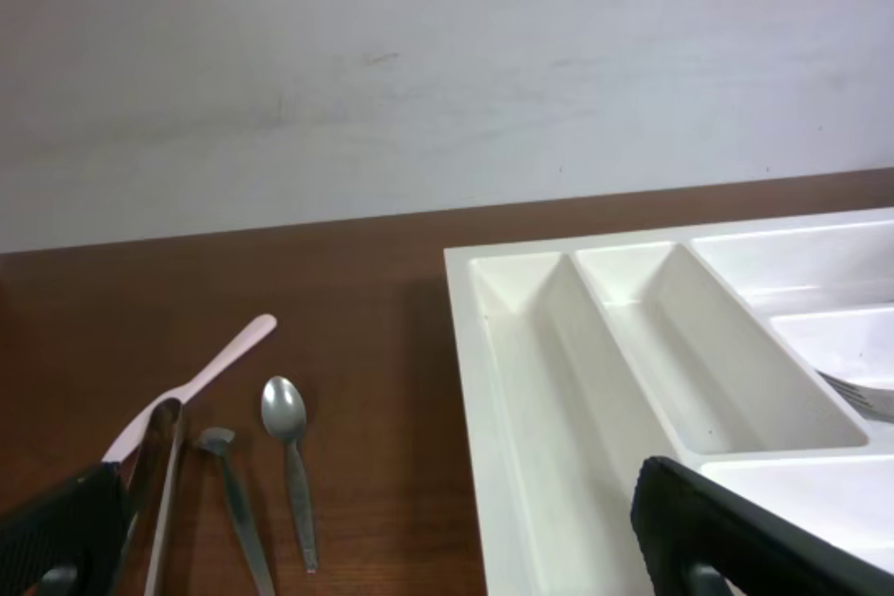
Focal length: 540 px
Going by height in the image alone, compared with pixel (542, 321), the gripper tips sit lower.
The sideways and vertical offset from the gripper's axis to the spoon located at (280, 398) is 64 mm to the left and 128 mm down.
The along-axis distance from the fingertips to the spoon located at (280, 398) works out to 200 mm.
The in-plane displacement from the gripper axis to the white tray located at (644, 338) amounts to 185 mm to the right and 121 mm down.
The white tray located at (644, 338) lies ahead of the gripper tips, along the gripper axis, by 260 mm.
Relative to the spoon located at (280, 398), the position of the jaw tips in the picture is lower.
